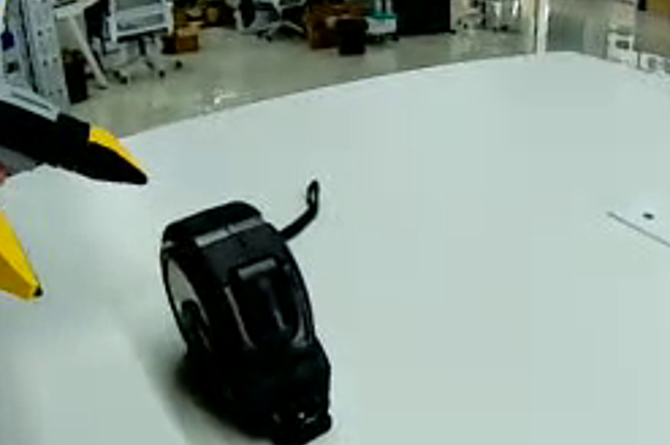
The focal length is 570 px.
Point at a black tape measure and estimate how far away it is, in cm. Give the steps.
Position in the image: (256, 364)
Edges: (238, 201), (252, 431)
Size in the image = √((252 - 238)² + (431 - 201)²) = 230 px
True size ≈ 10.0 cm
Distance from the camera = focal length × true size / size in the image = 570 × 10.0 / 230 = 24.8 cm
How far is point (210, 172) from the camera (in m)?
0.504
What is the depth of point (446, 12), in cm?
464.1
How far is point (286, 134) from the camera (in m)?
0.576
